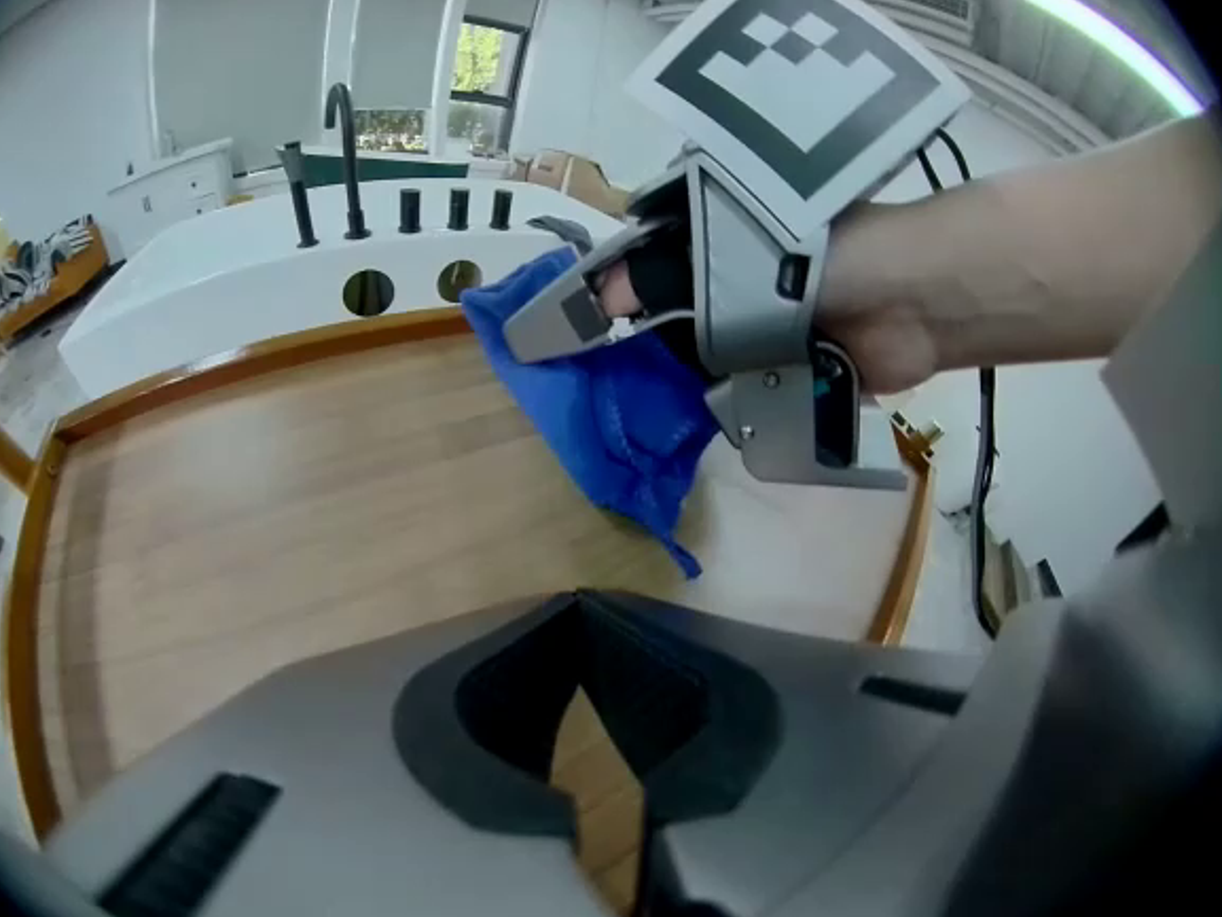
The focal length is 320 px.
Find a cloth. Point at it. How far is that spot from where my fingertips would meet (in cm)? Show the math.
Where the fingertips would meet: at (594, 582), depth ≈ 11.0 cm
Cloth: at (619, 420), depth ≈ 14.2 cm
Forward = object depth - fingertip depth = 14.2 - 11.0 = 3.2 cm
Right of the fingertips ≈ 1.3 cm
Down from the fingertips ≈ -6.0 cm
Distance = √(forward² + right² + down²) = √(3.2² + 1.3² + (-6.0)²) = 6.9 cm
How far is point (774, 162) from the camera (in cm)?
6.7
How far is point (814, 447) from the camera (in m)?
0.110
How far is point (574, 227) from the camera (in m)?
0.712
